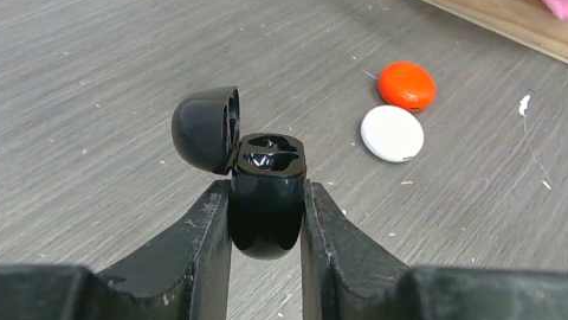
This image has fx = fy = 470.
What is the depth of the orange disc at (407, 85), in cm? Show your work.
Actual size ≈ 4.7 cm
Endpoints: (380, 76), (434, 95)
Size in the image = √((434 - 380)² + (95 - 76)²) = 57 px
Depth = focal length · actual size / size in the image = 470 · 4.7 / 57 = 38.8 cm
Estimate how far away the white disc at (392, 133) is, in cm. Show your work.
Actual size ≈ 4.8 cm
Endpoints: (370, 111), (414, 155)
Size in the image = √((414 - 370)² + (155 - 111)²) = 62 px
Depth = focal length · actual size / size in the image = 470 · 4.8 / 62 = 36.4 cm
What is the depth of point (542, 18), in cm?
46.6
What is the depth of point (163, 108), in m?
0.356
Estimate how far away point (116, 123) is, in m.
0.339
